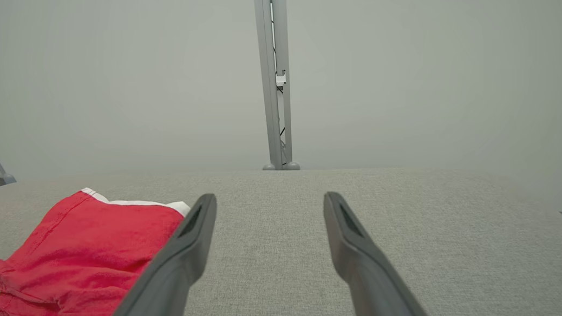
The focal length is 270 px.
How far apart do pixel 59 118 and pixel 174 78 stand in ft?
1.343

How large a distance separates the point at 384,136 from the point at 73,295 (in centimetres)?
73.1

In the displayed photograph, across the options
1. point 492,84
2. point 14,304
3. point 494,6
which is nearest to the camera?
point 14,304

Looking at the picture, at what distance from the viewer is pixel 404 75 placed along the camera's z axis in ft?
2.236

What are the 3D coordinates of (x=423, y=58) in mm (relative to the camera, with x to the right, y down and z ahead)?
(334, -234, 662)

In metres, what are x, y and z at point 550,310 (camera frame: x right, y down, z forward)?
(0.231, 0.130, 0.220)

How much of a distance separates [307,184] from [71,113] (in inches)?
30.42

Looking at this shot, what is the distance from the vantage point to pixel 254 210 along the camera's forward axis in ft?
1.211

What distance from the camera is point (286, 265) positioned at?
27.4 centimetres

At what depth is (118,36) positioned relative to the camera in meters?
0.678

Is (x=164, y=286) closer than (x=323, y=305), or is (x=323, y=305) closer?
(x=164, y=286)

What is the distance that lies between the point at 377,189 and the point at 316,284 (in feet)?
0.691

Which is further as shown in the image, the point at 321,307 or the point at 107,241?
the point at 107,241

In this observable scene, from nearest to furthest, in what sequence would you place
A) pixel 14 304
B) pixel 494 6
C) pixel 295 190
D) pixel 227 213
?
1. pixel 14 304
2. pixel 227 213
3. pixel 295 190
4. pixel 494 6

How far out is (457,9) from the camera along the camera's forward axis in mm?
614

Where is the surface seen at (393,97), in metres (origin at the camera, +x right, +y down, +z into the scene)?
(0.283, -0.152, 0.706)

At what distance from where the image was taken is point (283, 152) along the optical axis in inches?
31.41

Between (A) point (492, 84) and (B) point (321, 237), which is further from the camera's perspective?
(A) point (492, 84)

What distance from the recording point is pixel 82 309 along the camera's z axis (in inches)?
8.14

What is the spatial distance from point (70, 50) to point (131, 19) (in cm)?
20.7

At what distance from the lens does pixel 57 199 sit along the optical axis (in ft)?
1.439

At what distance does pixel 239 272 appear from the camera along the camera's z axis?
0.880ft

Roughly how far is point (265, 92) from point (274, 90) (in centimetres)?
2.5
